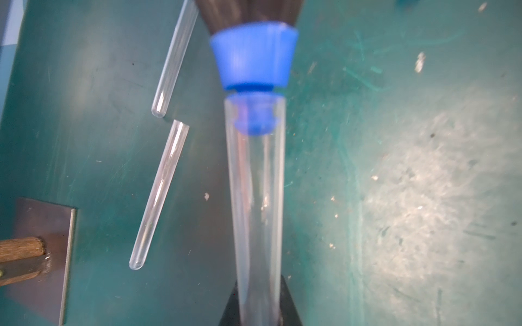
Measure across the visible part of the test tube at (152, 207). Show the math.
True size ≈ 15.3 cm
Edges: (133, 269), (181, 122)
Size in the image = √((181 - 133)² + (269 - 122)²) = 155 px
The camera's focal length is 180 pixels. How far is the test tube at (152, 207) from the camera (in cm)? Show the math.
Distance from the camera = focal length · true size / size in the image = 180 · 15.3 / 155 = 17.8 cm
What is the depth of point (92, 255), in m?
0.216
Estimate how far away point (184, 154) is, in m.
0.179
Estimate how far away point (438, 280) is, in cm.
11.4
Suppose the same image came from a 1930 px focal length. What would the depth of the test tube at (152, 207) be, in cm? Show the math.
Distance from the camera = focal length · true size / size in the image = 1930 · 15.3 / 155 = 190.5 cm
